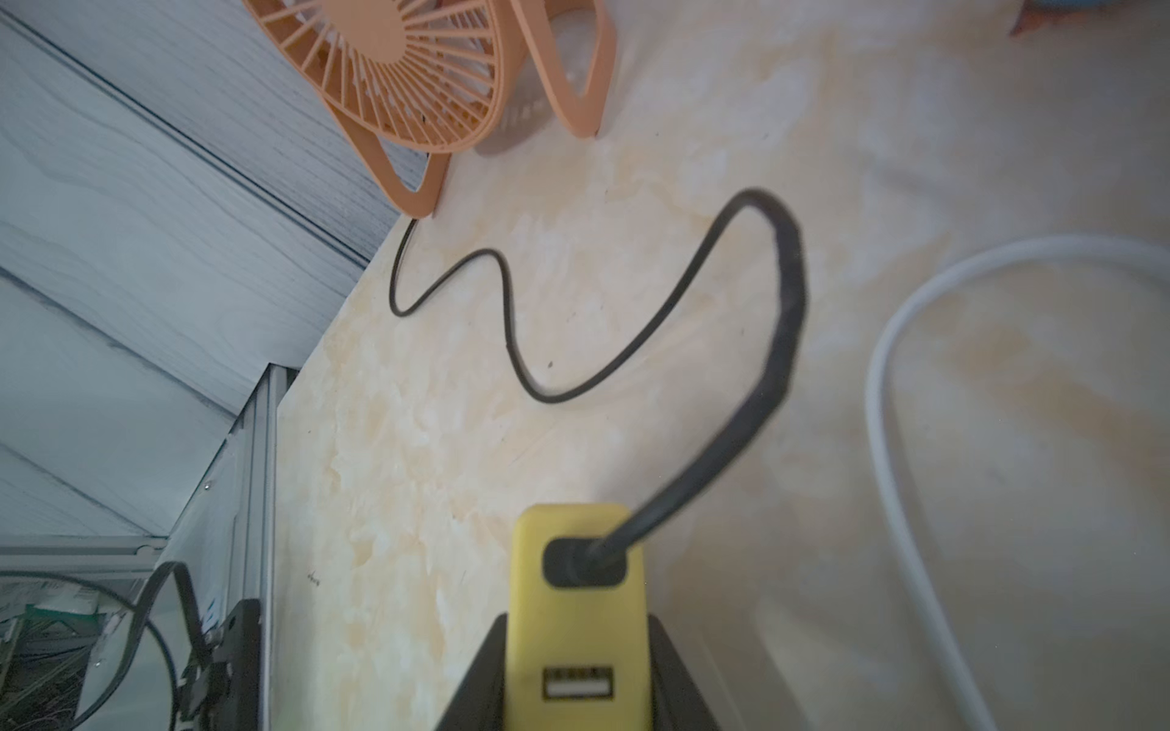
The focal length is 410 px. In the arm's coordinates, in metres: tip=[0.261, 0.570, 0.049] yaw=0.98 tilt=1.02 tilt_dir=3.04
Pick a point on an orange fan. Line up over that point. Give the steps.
Orange fan: pixel (412, 67)
Going straight down, the gripper lands at: (641, 607)
Error right in the image ≈ -0.072 m
Error up in the image ≈ 0.207 m
Image right, in the arm's axes = (cos(yaw), sin(yaw)) = (cos(0.98), sin(0.98)) = (0.557, 0.830)
Image up, in the arm's axes = (-sin(yaw), cos(yaw)) = (-0.830, 0.557)
Move = error right * image right + error up * image up = -0.072 * (0.557, 0.830) + 0.207 * (-0.830, 0.557) = (-0.212, 0.056) m
Goal = tip + move = (0.261, 0.570) + (-0.212, 0.056) = (0.049, 0.626) m
Length of the move = sqrt((-0.212)^2 + 0.056^2) = 0.219 m
Lined up before moving (within 0.02 m)? 0.219 >= 0.02, so no
